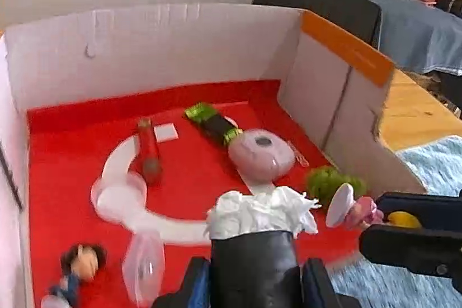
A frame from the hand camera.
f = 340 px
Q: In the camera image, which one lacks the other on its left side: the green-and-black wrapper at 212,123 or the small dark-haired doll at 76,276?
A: The small dark-haired doll.
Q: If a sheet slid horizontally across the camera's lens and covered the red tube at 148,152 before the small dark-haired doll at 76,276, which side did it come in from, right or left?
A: Right.
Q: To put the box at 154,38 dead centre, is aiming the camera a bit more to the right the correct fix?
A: No.
